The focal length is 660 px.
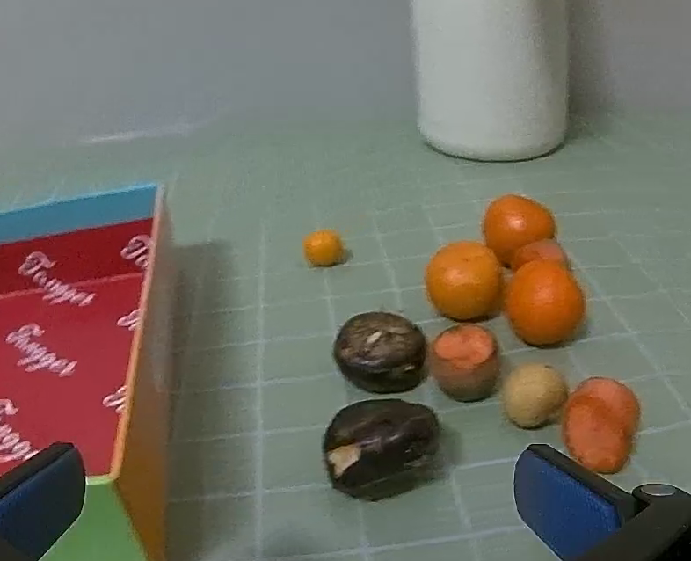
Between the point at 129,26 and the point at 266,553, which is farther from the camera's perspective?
the point at 129,26

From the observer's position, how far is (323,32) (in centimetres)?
57.8

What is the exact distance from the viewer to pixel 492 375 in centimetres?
27.3

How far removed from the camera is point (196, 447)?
0.270m

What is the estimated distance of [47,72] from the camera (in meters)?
0.572

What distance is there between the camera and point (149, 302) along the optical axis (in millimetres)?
269

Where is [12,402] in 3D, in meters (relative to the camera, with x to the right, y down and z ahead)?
(-0.165, 0.061, 0.294)

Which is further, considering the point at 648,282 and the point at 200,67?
the point at 200,67

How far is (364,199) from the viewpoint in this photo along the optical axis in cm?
47.4

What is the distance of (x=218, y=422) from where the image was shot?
282 millimetres

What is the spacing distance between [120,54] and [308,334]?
0.389 meters

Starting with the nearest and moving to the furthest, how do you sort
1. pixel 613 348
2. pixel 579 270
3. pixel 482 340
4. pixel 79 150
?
pixel 482 340
pixel 613 348
pixel 579 270
pixel 79 150

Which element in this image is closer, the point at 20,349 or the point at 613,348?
the point at 613,348

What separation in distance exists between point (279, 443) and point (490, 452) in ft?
0.287

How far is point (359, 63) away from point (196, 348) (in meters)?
0.367

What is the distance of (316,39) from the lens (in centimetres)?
58.1

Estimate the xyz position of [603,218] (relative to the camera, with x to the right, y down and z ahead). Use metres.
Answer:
(0.175, -0.042, 0.421)

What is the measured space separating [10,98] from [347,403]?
503mm

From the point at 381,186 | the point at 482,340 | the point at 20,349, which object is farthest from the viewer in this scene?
the point at 381,186

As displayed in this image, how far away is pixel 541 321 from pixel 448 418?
0.065m

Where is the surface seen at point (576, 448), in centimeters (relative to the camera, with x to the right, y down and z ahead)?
(9.2, 6.5, 24.2)

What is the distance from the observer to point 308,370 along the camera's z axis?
1.020ft

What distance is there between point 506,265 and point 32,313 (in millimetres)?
282
